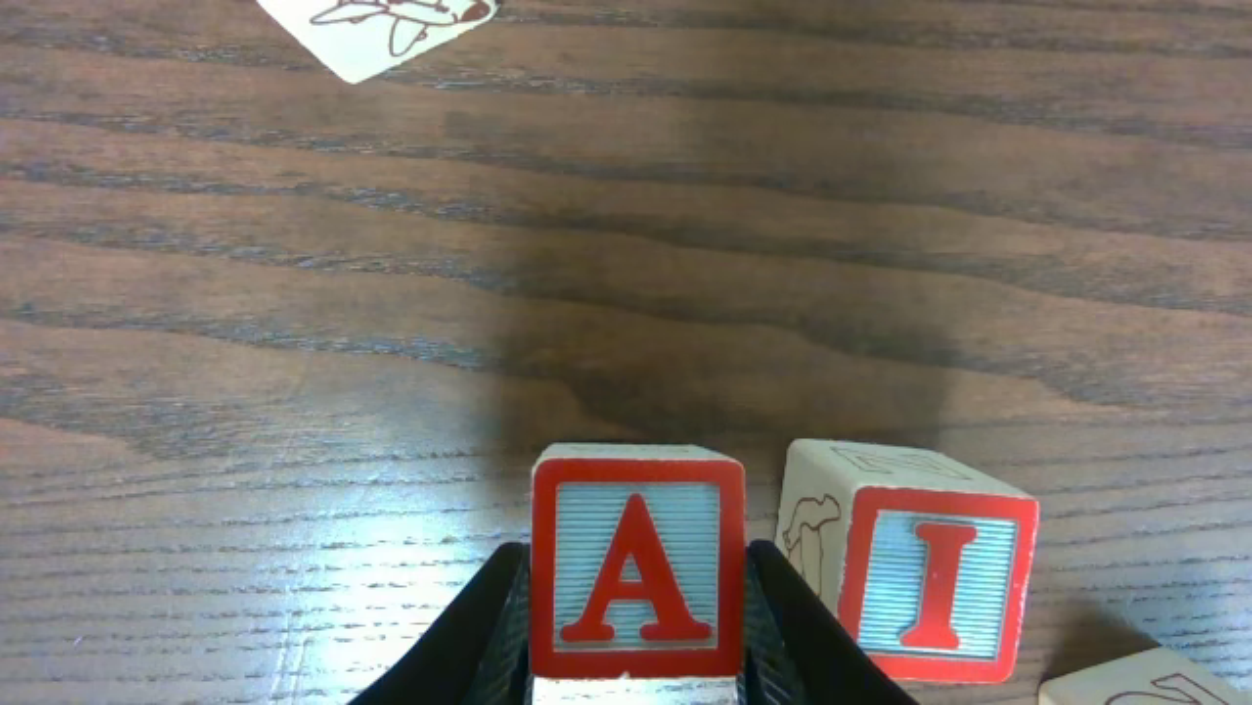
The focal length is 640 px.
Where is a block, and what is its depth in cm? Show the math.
Location: (636, 510)
Edges: (533, 561), (742, 561)
Span in pixels = 742 - 533 = 209 px
True span ≈ 2.8 cm
Depth = focal length · true span / span in pixels = 640 · 2.8 / 209 = 8.6 cm
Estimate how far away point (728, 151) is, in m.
0.116
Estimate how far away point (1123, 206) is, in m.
0.122
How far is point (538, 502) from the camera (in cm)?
8.4
